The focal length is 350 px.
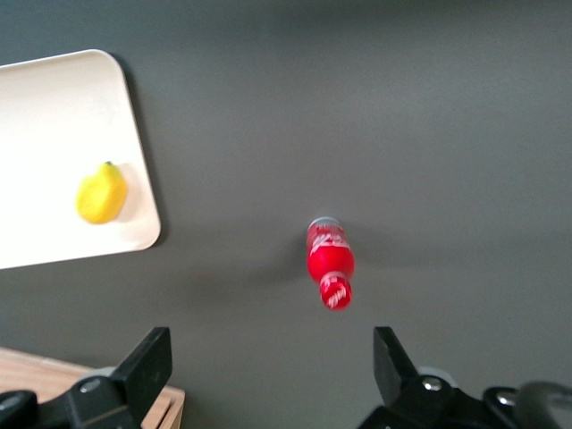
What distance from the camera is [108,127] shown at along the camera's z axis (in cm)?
44.5

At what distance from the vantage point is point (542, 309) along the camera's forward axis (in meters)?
0.482

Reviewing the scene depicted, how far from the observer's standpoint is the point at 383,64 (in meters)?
0.416

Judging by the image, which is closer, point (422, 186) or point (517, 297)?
point (422, 186)

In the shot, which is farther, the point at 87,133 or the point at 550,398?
the point at 87,133

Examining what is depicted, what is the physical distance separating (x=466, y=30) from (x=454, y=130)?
0.376 ft

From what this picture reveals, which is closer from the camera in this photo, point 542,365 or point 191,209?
point 191,209

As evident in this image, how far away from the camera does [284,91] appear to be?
0.428m

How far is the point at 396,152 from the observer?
17.30 inches

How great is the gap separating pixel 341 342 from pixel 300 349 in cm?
6.2

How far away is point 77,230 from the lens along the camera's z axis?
18.85 inches

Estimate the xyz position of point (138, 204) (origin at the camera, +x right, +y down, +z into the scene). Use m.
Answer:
(-0.207, -0.015, 0.467)

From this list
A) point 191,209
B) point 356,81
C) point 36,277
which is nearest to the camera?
point 356,81

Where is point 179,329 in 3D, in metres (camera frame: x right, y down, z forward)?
(-0.165, 0.170, 0.511)

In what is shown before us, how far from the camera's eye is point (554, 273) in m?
0.469

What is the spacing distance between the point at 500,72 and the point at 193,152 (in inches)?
15.49

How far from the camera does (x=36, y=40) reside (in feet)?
1.395

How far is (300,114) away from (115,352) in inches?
17.67

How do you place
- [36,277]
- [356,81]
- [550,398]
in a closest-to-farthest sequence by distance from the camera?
[550,398] → [356,81] → [36,277]

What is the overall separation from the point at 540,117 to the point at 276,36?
0.340 metres

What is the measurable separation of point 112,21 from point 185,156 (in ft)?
0.598

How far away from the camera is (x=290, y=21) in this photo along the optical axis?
409 mm

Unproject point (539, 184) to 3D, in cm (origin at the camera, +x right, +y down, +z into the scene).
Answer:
(32.3, -4.0, 44.2)
